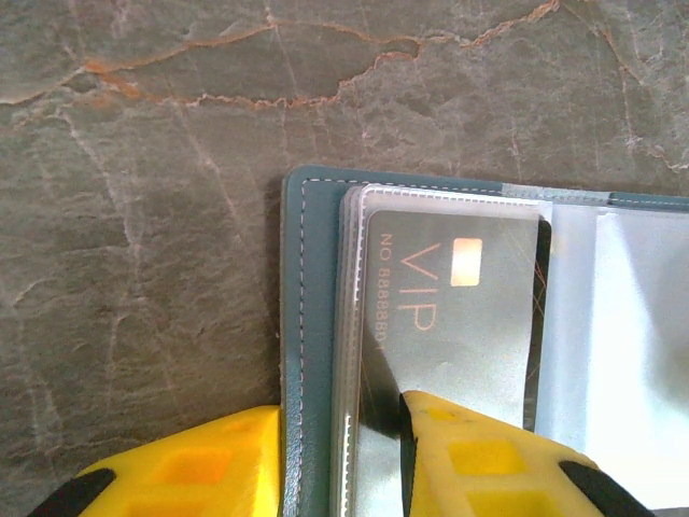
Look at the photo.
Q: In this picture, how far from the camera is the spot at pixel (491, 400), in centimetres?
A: 10.5
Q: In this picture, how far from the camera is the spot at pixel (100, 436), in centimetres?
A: 8.0
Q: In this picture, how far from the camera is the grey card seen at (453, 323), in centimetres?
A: 9.8
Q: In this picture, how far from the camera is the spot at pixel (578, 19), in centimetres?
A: 12.6
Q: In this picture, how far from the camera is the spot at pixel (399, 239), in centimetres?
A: 9.3
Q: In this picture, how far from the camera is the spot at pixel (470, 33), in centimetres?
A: 11.1
